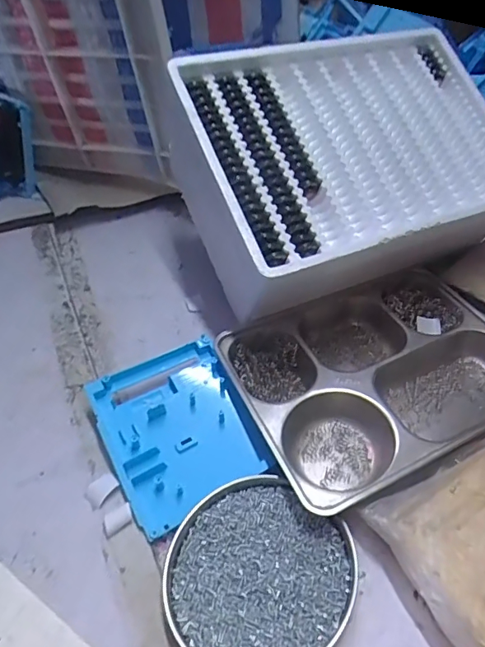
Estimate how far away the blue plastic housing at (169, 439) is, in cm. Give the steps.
Endpoints: (93, 380), (172, 531)
Real size ≈ 15.6 cm
Size in pixels = √((172 - 93)² + (531 - 380)²) = 170 px
Focal length ≈ 460 px
Depth = focal length · real size / size in pixels = 460 · 15.6 / 170 = 42.2 cm
